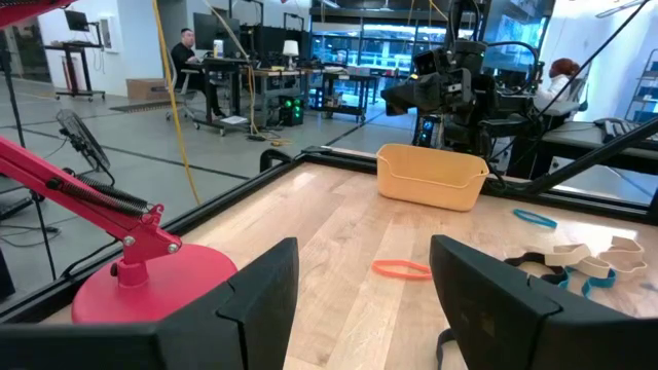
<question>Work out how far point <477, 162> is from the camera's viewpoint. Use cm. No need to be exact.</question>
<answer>Depth: 65 cm.</answer>
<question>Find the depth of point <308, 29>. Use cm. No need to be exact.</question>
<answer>Close to 474 cm.</answer>
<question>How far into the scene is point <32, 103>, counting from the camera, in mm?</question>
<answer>4632 mm from the camera.</answer>
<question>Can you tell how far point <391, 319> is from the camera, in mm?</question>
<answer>Around 337 mm.</answer>
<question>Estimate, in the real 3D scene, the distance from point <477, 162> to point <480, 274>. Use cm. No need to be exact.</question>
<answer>I get 64 cm.</answer>
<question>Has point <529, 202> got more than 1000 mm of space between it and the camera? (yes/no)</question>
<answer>no</answer>
